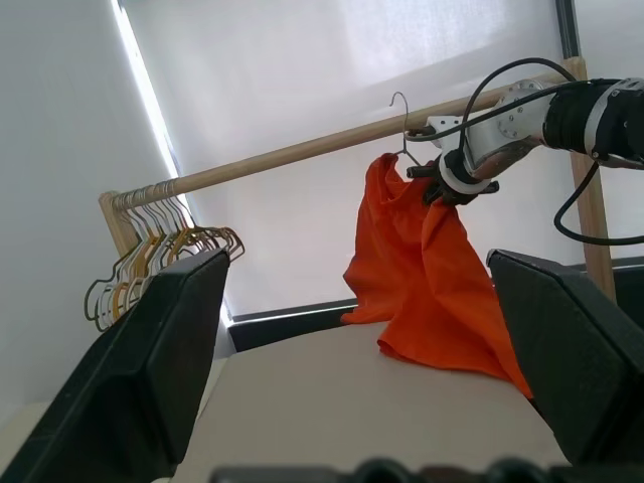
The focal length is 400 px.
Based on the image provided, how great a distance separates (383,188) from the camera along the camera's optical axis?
62.8cm

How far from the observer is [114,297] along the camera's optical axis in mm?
625

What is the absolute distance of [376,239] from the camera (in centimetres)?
65.0

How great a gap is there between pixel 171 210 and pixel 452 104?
51.7 cm

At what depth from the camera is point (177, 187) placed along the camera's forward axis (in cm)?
73.2

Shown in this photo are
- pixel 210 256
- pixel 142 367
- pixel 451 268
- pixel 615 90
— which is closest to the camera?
pixel 142 367

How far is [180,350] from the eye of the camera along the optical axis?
7.2cm

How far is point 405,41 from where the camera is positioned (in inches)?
47.20

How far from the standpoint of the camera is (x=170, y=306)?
7.1cm

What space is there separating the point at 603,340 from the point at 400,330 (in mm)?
528

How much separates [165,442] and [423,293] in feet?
1.801

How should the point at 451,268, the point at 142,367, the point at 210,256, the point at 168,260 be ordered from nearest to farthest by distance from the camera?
1. the point at 142,367
2. the point at 210,256
3. the point at 451,268
4. the point at 168,260

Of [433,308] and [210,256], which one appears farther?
[433,308]

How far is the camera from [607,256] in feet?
1.762

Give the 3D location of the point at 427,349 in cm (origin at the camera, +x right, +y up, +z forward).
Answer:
(14.3, -14.6, 53.7)

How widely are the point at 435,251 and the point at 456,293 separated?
0.064 m

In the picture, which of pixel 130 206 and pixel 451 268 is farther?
pixel 130 206

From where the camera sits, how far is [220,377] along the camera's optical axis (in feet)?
2.120

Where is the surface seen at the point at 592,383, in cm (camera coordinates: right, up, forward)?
(4.6, -2.4, 6.7)

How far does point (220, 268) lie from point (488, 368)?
0.458 metres

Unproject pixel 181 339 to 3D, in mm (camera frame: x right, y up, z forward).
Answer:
(-25, -18, 73)

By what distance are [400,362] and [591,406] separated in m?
0.495

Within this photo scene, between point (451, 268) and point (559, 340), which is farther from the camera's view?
point (451, 268)
